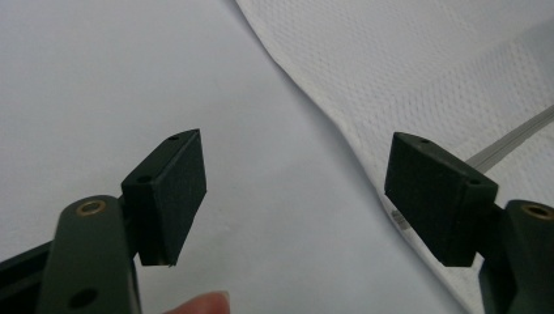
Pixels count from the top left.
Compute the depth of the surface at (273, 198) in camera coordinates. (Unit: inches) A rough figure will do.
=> 6 in
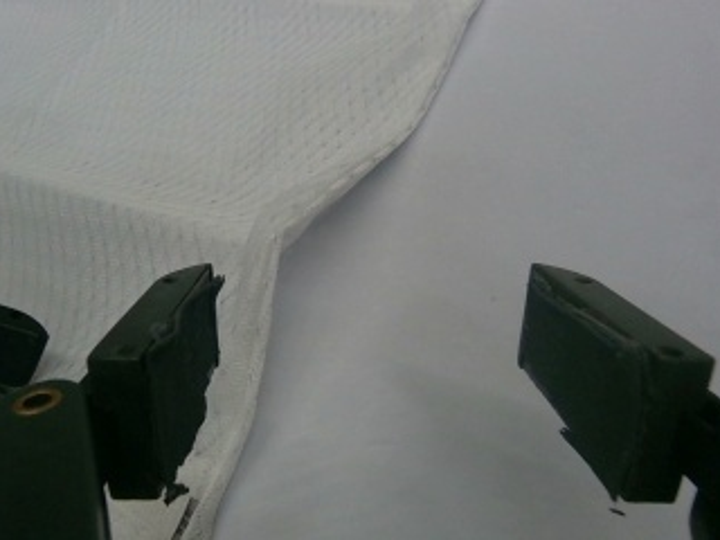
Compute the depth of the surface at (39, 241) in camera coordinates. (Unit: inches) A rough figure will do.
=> 8 in
